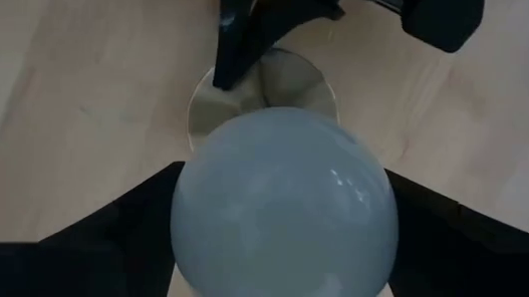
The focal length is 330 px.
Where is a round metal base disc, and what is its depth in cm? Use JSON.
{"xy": [284, 81], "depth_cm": 21.8}
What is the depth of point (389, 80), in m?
0.23
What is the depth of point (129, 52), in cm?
20.8
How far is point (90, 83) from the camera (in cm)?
20.9
